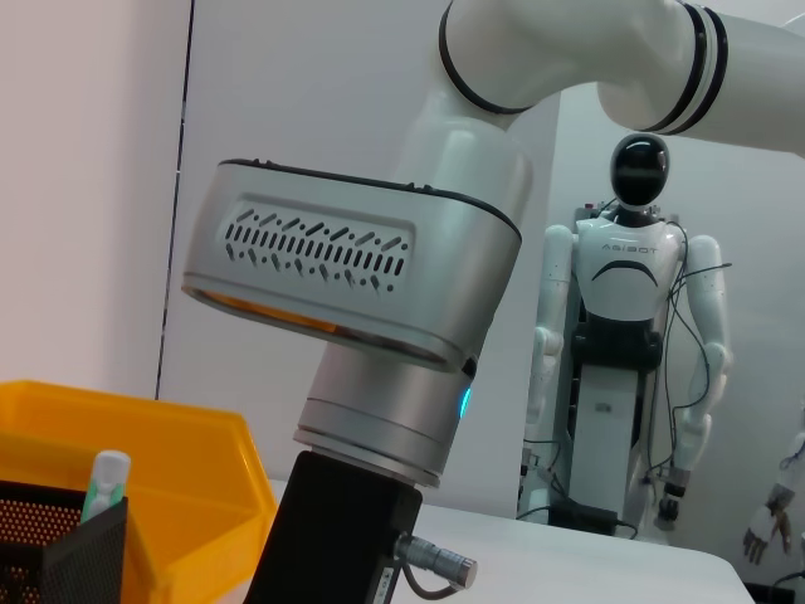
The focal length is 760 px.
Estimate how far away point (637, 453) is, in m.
2.345
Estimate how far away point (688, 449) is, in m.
2.132
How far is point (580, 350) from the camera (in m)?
2.272
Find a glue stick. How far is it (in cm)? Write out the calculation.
Pixel: (106, 485)
Opposite edges: (100, 513), (115, 450)
Span in pixels = sqrt((115 - 100)**2 + (513 - 450)**2) = 65 px
Actual span ~ 2.7 cm
Distance = focal length * actual span / span in pixels = 760 * 2.7 / 65 = 31.6 cm
